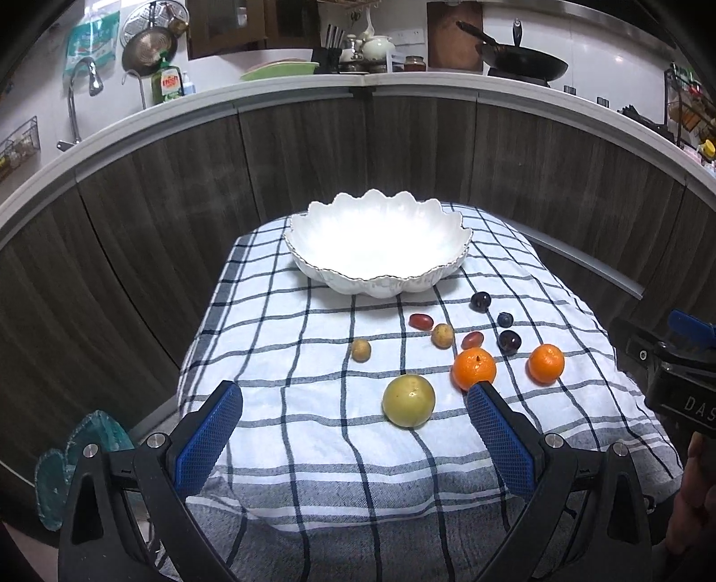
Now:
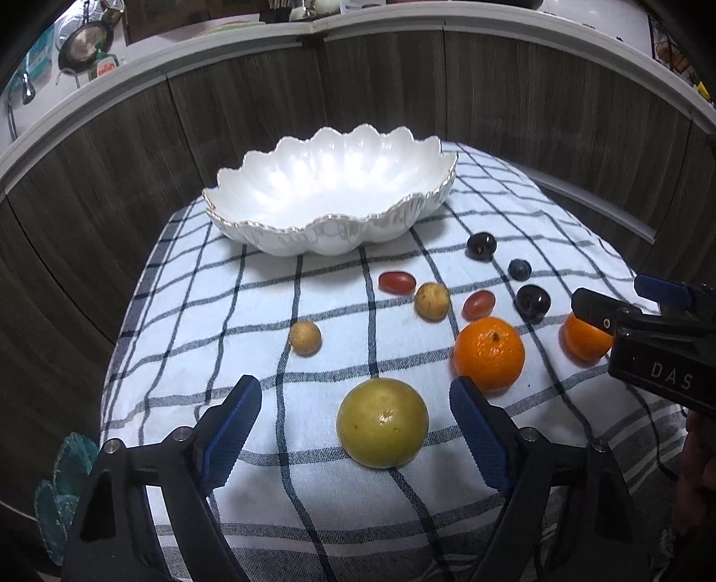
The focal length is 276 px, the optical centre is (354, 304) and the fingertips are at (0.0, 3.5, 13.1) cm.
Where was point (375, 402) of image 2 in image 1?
[408, 384]
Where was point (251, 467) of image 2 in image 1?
[322, 426]
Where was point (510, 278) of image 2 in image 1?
[497, 325]
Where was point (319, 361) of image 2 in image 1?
[368, 366]
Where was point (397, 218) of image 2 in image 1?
[427, 279]
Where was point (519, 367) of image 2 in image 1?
[491, 379]
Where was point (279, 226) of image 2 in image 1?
[350, 275]
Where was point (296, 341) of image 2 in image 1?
[357, 351]
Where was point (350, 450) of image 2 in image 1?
[390, 414]
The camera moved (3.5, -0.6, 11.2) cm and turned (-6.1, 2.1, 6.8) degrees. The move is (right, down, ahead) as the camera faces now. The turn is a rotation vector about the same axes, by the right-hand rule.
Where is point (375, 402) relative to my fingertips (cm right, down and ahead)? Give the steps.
Same point in image 1: (408, 384)
Lens distortion: small
Without the rotation = (408, 384) rotated by (6.1, -2.1, -6.8) degrees = (404, 347)
Shift in y = 347 − 402 = -55 px
Pixels from centre = 347 − 304 = 43 px
Depth = (focal length × move down − pixels from centre × move ahead) ÷ shift = (276 × (-0.6) − 43 × 11.2) ÷ (-55) = (-165.6 − 481.6) ÷ (-55) = -647.2 ÷ (-55) = 11.8 cm
Right of the camera ≈ 0.9 cm
Down from the camera ≈ 4.4 cm
From the fingertips = (right, down, depth) − fingertips = (0.9, 4.4, 11.8) − (0.0, 3.5, 13.1) = (0.9, 0.9, -1.3) cm
Between the fingers? yes
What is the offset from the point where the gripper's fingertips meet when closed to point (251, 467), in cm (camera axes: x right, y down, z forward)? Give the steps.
Same point in image 1: (322, 426)
Lens distortion: too large to triangulate
Depth ≈ 13.5 cm
Right of the camera ≈ -6.1 cm
Down from the camera ≈ 9.7 cm
From the fingertips = (right, down, depth) − fingertips = (-6.1, 9.7, 13.5) − (0.0, 3.5, 13.1) = (-6.1, 6.2, 0.4) cm
Between the fingers? no
